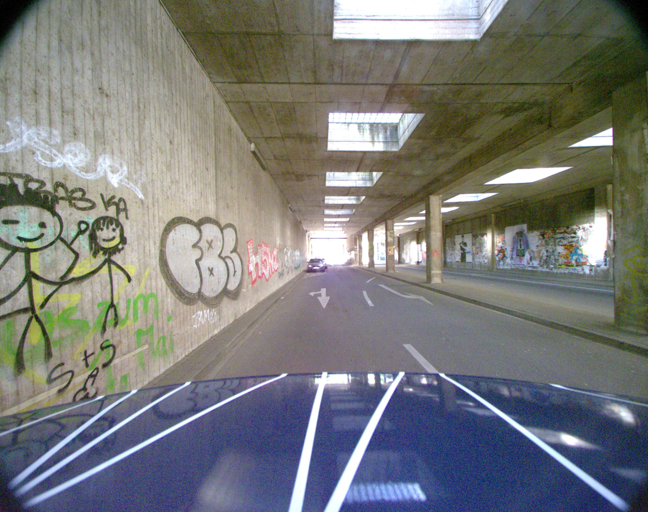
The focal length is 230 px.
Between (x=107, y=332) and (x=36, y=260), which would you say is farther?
(x=107, y=332)

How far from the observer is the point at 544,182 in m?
10.9

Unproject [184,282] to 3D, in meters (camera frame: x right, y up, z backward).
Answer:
(-2.16, -0.37, -3.48)

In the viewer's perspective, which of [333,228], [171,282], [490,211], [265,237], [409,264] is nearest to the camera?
[171,282]

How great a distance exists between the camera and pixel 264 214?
27.6 ft

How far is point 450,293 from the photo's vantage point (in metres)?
8.40

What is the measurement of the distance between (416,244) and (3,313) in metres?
34.3

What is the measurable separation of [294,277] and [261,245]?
871 centimetres

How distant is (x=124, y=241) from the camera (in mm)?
2459

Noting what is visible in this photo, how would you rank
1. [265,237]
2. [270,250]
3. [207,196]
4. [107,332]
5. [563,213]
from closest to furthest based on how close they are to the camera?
1. [107,332]
2. [207,196]
3. [265,237]
4. [270,250]
5. [563,213]

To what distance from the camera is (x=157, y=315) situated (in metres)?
2.92

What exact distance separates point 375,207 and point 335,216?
4.33 m

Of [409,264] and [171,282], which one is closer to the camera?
[171,282]

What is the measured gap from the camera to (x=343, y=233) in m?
34.4

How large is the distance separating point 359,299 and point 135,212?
7.44 m

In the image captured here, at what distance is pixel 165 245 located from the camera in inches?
121

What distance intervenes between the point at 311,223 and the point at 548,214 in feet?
57.6

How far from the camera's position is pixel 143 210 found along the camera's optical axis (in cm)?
274

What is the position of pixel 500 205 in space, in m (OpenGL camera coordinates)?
(12.59, 3.79, -16.30)

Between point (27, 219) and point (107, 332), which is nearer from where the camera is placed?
point (27, 219)

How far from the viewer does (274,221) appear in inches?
400

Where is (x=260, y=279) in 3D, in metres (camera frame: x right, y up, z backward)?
(-2.20, -0.69, -7.70)

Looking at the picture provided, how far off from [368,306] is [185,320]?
532 cm
